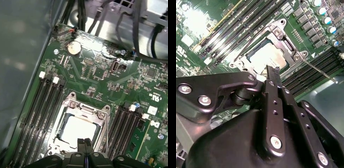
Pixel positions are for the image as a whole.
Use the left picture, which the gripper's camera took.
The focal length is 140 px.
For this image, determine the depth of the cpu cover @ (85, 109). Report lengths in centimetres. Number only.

20.8

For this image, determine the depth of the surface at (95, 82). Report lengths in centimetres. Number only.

21.5

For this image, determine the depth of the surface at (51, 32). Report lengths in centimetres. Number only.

21.0

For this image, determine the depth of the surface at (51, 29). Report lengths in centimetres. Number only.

19.0

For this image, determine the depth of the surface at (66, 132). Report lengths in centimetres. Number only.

20.3

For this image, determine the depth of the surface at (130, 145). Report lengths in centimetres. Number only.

20.7

